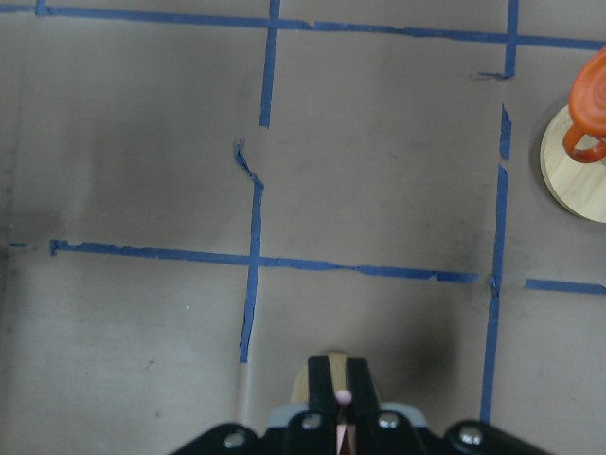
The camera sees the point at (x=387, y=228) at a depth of 430 mm.
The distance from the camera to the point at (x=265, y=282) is 433 mm.
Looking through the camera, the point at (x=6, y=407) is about 440 mm away.
